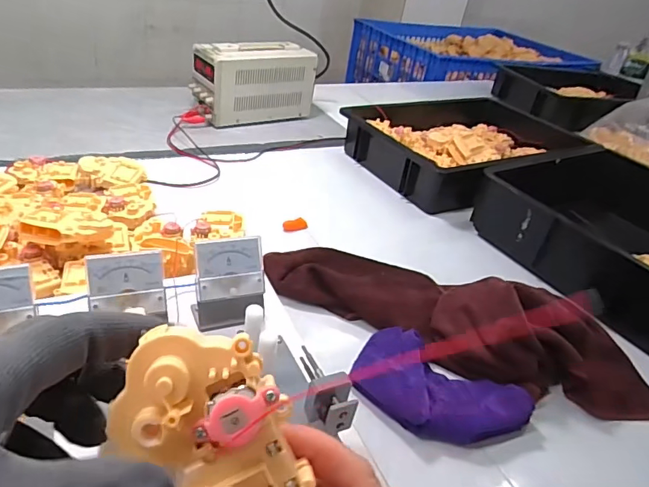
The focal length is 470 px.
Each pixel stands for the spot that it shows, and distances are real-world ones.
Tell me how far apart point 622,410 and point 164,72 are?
90.22 inches

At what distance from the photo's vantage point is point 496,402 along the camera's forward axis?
49.0 cm

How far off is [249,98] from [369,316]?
644 millimetres

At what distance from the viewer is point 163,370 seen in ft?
0.549

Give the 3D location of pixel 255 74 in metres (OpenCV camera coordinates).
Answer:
(-0.148, -0.363, 1.007)

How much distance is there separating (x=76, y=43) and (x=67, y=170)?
1697mm

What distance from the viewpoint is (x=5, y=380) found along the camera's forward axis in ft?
0.481

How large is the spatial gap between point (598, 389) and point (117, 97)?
1.075 m

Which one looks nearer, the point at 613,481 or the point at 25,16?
the point at 613,481

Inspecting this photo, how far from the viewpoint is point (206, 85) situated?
38.32 inches

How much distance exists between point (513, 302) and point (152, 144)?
714mm

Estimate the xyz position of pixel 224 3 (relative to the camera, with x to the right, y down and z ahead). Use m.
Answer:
(-0.474, -1.133, 2.205)

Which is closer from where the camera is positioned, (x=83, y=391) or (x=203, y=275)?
(x=83, y=391)

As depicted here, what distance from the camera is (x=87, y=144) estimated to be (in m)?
0.878

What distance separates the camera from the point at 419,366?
19.94 inches

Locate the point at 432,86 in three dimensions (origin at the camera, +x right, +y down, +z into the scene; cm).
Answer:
(37.4, -54.9, 168.9)

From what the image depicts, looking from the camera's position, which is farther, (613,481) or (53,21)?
(53,21)

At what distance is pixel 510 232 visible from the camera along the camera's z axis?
755 millimetres

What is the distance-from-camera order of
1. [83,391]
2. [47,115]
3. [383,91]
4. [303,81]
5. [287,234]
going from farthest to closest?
[383,91] > [303,81] > [47,115] > [287,234] > [83,391]

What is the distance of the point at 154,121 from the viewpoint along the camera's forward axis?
3.282ft

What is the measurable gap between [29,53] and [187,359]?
2399 millimetres

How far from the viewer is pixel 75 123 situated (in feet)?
3.094

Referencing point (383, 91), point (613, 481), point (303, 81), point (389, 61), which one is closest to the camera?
point (613, 481)
